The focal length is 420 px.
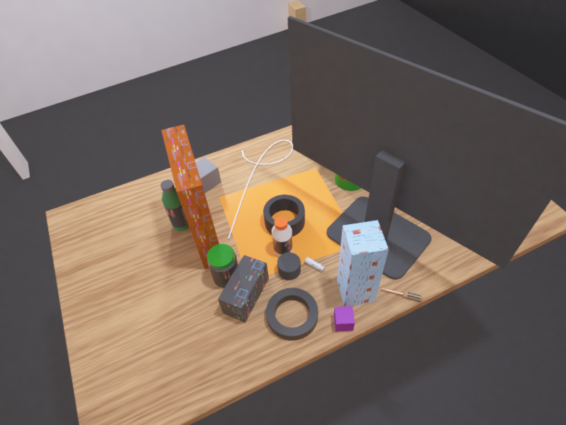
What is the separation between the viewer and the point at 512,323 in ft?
5.964

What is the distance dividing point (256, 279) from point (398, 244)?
36.5 centimetres

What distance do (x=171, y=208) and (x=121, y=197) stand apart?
0.243 metres

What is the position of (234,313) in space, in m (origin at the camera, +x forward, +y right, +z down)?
(0.921, -0.106, 0.221)

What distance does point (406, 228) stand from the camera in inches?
41.85

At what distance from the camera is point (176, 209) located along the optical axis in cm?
103.9

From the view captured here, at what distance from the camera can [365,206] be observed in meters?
1.114

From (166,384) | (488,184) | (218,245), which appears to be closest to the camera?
(488,184)

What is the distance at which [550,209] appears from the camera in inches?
42.97

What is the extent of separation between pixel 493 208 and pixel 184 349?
674 mm

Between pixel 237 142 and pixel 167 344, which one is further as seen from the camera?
pixel 237 142

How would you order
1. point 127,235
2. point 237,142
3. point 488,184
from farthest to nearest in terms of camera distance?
point 237,142 → point 127,235 → point 488,184

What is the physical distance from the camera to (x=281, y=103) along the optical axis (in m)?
2.858

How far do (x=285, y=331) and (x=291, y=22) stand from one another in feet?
2.040

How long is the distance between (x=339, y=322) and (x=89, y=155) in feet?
7.390

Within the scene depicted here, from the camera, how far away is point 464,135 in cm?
70.6

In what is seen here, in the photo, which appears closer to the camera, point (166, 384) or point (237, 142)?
point (166, 384)

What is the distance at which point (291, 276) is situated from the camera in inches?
38.68

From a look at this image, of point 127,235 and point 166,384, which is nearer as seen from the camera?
point 166,384

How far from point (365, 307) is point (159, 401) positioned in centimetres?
46.9

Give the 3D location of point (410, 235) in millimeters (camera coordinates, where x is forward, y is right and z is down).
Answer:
(1049, 315, 56)

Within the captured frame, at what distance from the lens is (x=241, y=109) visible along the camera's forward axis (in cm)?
283.9

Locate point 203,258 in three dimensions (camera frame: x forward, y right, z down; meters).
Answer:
(0.991, -0.187, 0.108)
